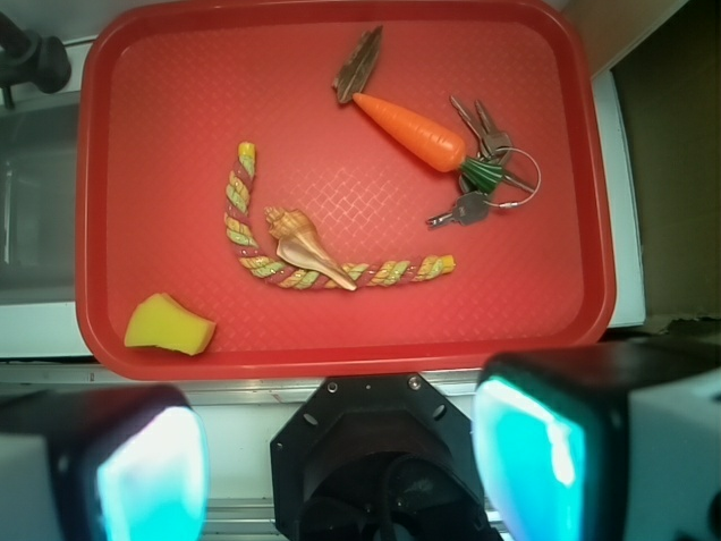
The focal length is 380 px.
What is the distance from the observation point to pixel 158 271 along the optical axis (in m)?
0.28

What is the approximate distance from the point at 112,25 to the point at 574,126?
391 mm

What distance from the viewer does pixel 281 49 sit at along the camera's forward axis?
30.0 centimetres

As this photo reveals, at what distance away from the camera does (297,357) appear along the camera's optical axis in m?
0.27

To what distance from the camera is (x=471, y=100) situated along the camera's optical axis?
30.5 cm

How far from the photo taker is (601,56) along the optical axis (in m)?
0.28

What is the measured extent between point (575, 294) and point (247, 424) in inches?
10.82

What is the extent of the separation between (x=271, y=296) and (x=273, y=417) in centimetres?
9.2

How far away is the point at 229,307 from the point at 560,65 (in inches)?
13.26

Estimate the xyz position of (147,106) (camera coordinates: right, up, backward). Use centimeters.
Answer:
(-17.2, 13.4, -28.9)

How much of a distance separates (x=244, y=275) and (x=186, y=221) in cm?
6.2

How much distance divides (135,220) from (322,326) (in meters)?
0.17

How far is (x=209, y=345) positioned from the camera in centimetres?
27.5

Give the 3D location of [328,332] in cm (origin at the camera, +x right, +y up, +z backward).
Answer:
(-2.4, -4.7, -28.1)

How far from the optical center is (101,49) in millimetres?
280

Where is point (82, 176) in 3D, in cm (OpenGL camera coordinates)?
(-21.4, 7.3, -26.7)

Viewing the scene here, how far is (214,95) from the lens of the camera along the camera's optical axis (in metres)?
0.29

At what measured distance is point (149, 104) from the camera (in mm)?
289
